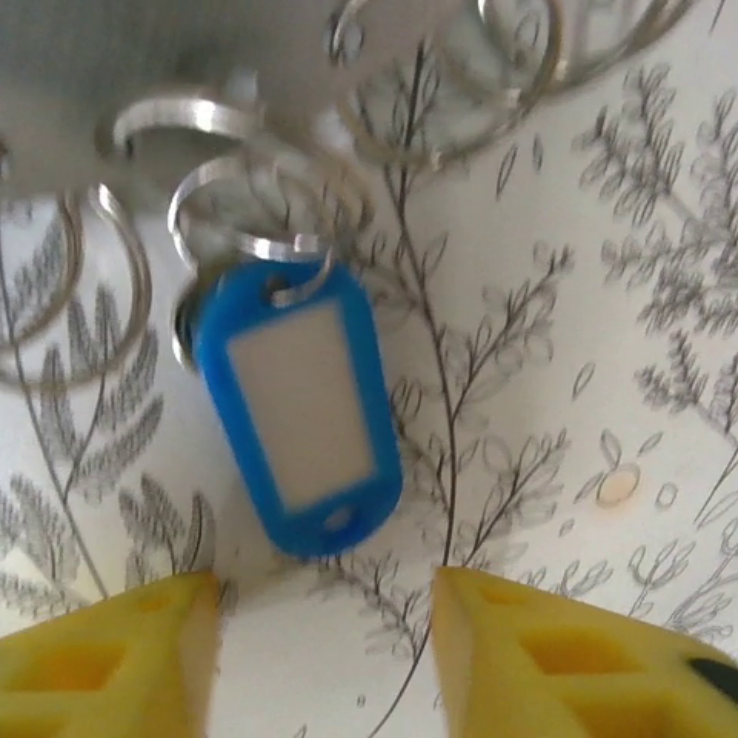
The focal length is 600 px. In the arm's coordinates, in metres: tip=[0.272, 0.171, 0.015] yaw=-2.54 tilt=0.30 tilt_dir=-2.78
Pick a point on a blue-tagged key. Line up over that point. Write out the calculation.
Blue-tagged key: at (299, 408)
Going straight down, the gripper lands at: (316, 573)
Offset right in the picture ≈ -0.003 m
Offset up in the picture ≈ 0.034 m
Picture right, in the arm's axes = (cos(yaw), sin(yaw)) = (cos(-2.54), sin(-2.54)) = (-0.824, -0.566)
Picture up, in the arm's axes = (-sin(yaw), cos(yaw)) = (0.566, -0.824)
Move = offset right × picture right + offset up × picture up = -0.003 × (-0.824, -0.566) + 0.034 × (0.566, -0.824) = (0.022, -0.026) m
Goal = tip + move = (0.272, 0.171) + (0.022, -0.026) = (0.294, 0.145) m
Length of the move = √(0.022² + (-0.026)²) = 0.034 m
Lined up before the move (within 0.02 m)? 0.034 ≥ 0.02, so no
